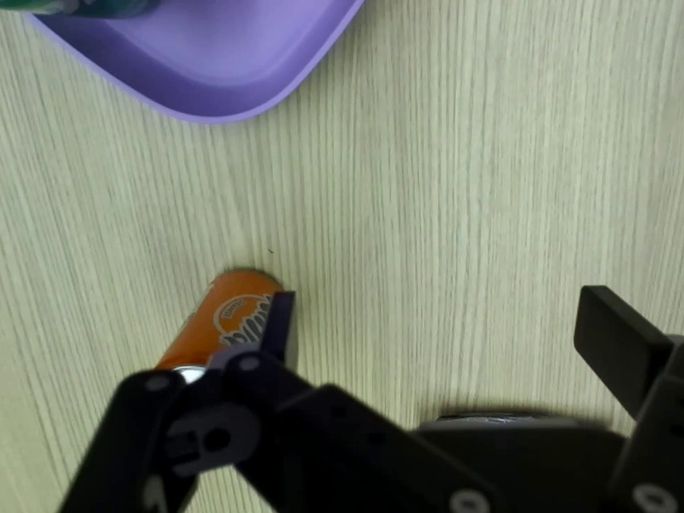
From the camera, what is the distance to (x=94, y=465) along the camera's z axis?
0.086 metres

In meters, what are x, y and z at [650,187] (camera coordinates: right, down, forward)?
(0.172, -0.039, 0.293)

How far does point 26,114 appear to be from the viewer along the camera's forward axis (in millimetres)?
295

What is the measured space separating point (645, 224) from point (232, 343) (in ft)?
0.785

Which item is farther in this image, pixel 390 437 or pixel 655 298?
pixel 655 298

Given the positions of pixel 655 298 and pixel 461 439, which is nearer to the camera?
pixel 461 439

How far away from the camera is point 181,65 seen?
0.280 metres

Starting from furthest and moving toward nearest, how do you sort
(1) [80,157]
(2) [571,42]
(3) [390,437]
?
1. (1) [80,157]
2. (2) [571,42]
3. (3) [390,437]

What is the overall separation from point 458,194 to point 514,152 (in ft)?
0.123

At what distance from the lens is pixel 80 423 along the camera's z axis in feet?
1.233

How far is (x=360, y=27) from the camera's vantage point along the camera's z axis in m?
0.272

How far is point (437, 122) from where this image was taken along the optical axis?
28.7cm

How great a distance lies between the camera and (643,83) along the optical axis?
0.900 feet

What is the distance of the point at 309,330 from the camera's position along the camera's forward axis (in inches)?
13.32

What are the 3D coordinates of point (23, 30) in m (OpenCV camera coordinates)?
(-0.170, -0.121, 0.278)

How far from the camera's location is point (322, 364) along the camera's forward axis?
34.7 cm

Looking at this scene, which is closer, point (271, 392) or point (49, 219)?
point (271, 392)

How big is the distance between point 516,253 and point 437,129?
0.089m

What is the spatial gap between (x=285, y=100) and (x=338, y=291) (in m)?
0.119

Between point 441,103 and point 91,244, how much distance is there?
225 mm

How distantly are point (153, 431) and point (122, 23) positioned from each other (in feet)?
0.817

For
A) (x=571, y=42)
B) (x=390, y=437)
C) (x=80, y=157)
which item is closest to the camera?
(x=390, y=437)

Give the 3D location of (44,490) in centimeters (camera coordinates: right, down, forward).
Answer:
(-23.1, 18.2, 40.5)
